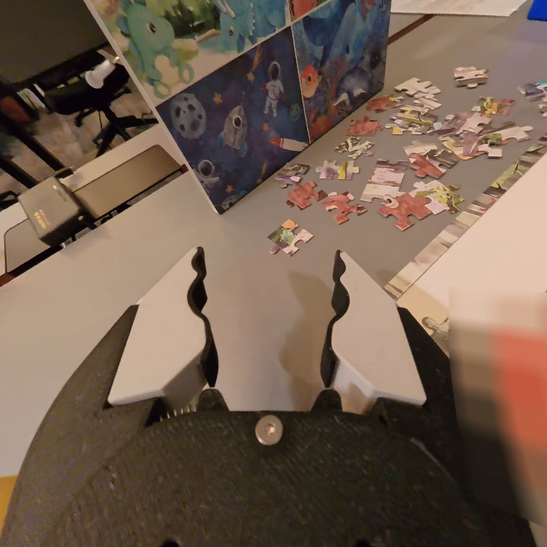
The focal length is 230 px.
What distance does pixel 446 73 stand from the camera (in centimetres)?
31.4

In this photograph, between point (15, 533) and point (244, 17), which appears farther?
point (244, 17)

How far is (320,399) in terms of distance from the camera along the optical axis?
61 mm

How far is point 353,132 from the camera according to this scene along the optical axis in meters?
0.29

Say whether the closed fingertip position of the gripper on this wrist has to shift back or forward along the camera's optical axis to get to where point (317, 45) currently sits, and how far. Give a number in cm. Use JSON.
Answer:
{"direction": "forward", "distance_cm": 8.2}

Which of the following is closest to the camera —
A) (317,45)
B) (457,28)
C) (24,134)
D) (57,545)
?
(57,545)

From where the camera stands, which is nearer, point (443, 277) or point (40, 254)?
point (443, 277)

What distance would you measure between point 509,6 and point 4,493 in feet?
2.70

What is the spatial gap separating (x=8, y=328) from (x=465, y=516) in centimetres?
36.8

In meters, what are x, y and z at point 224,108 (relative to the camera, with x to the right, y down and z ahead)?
(-0.044, -0.150, 0.209)

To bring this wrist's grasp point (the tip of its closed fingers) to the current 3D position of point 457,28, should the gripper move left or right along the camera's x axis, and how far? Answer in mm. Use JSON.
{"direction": "right", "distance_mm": 296}

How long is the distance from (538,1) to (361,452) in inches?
24.20

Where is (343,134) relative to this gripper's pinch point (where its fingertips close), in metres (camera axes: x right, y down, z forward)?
(0.089, -0.163, 0.140)

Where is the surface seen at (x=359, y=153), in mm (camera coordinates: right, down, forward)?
(100, -139, 266)

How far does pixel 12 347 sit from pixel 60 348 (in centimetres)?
5.9

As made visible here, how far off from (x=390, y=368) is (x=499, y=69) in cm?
44.9

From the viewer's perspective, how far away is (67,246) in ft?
0.94

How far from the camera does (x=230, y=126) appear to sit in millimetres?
220

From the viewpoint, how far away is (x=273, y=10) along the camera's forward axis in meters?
0.19

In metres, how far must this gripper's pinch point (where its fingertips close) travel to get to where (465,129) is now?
0.27

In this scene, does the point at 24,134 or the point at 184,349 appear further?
the point at 24,134

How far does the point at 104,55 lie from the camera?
177mm

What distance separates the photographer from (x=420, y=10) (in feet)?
1.40

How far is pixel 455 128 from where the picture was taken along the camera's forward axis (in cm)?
25.6

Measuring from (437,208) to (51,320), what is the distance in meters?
0.39

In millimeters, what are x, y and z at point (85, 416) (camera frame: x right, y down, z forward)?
(-46, 35, 56)

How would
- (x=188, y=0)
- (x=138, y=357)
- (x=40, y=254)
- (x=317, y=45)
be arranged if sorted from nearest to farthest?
(x=138, y=357) < (x=188, y=0) < (x=317, y=45) < (x=40, y=254)
